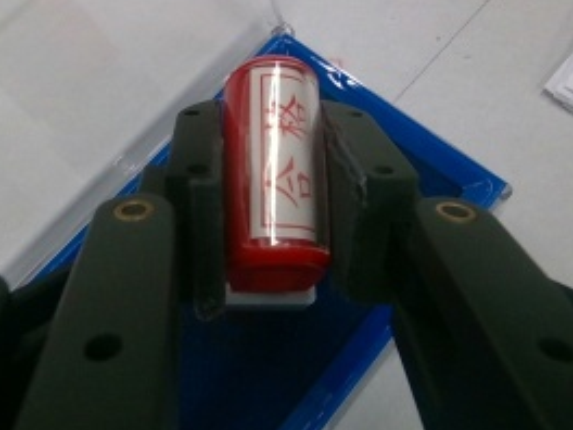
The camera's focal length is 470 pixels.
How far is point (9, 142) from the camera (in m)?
0.164
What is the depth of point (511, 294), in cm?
6.0
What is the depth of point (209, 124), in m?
0.104
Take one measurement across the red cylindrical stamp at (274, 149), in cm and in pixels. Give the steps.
Actual size ≈ 5.2 cm
Edges: (271, 57), (279, 289)
Size in pixels = √((279 − 271)² + (289 − 57)²) = 232 px
